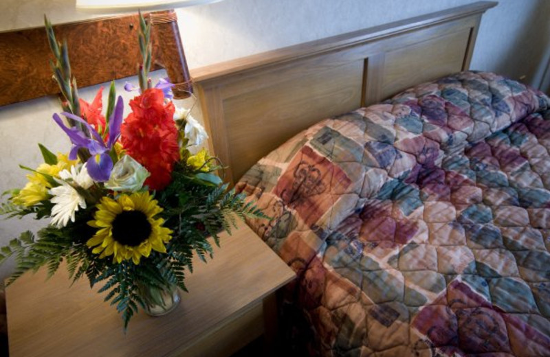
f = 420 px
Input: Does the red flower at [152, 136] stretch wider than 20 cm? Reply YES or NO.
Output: NO
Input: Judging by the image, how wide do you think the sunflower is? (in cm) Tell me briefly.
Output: My estimate is 15.3 cm.
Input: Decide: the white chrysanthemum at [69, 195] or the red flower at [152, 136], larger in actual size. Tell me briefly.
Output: The bigger one is the red flower.
